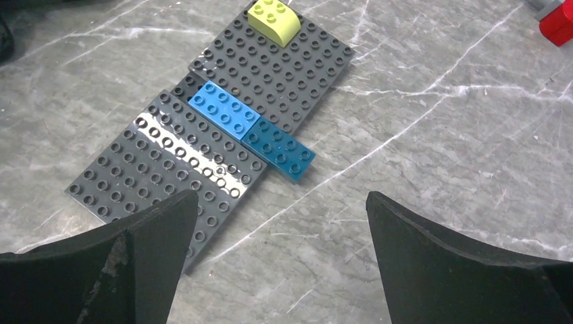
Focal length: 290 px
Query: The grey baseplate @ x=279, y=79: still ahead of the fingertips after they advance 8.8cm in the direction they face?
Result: yes
